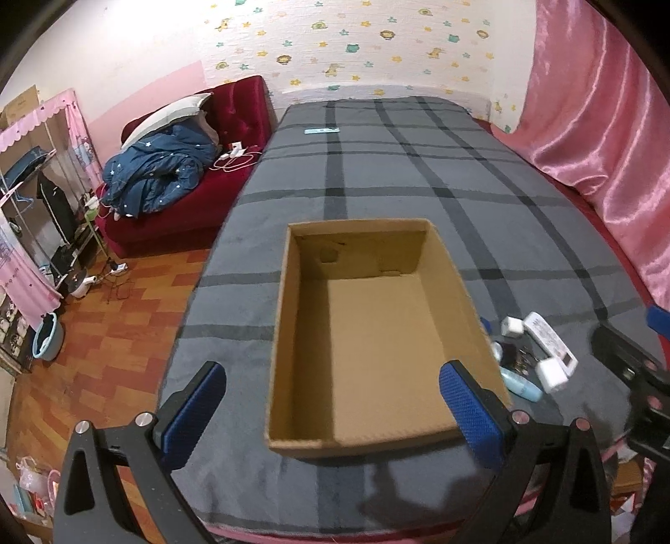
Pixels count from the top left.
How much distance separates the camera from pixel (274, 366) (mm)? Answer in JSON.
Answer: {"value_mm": 226}
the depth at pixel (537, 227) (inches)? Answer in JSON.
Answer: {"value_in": 20.3}
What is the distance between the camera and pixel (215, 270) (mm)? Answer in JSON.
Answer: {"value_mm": 489}
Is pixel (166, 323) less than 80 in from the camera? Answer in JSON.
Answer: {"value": true}
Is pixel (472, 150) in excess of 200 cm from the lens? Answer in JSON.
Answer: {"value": false}
